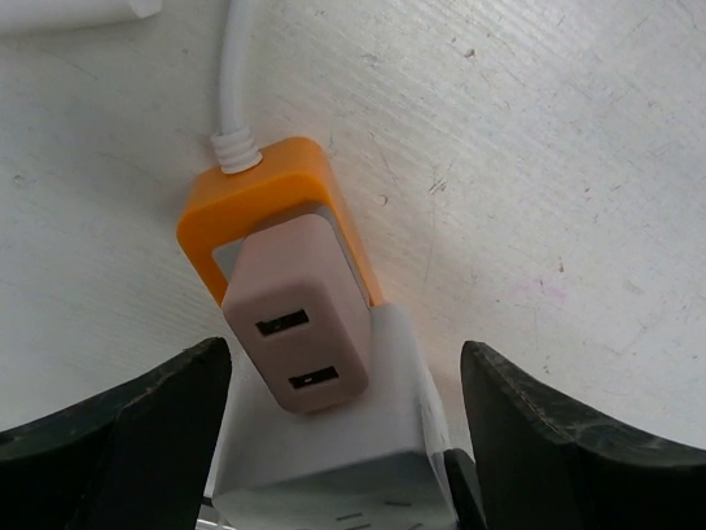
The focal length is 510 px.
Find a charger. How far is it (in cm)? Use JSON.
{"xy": [336, 491], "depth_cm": 13.0}
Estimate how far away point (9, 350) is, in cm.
21.0
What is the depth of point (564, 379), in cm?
24.6
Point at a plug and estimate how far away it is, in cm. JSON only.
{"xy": [296, 309], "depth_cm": 11.6}
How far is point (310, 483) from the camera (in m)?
0.128
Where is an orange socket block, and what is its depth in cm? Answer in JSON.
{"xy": [226, 206], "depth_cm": 14.4}
